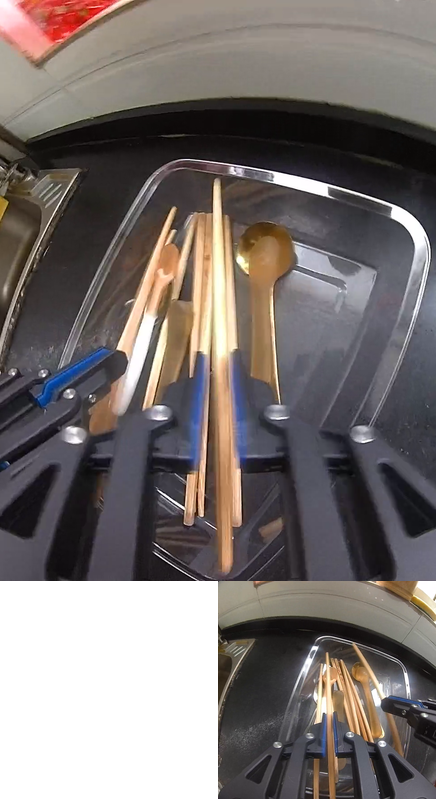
Prompt: Looking at this photo, what's the depth of the surface at <412, 684> (centimeters)? Just the number.
Response: 22.6

Prompt: In terms of distance to the camera, which is greater: the bamboo chopstick at pixel <328, 681> or the surface at <319, 611>?
Response: surface at <319, 611>

Prompt: I'm trying to figure out if the surface at <402, 660> or the surface at <405, 678> is closer to the camera. Which?
Response: surface at <405, 678>

Prompt: What's the depth to the surface at <412, 730> (centimeters)? Just the number.
Response: 17.5

Prompt: distance from camera to the surface at <275, 679> (centimeters)? Just the number.
Response: 19.6

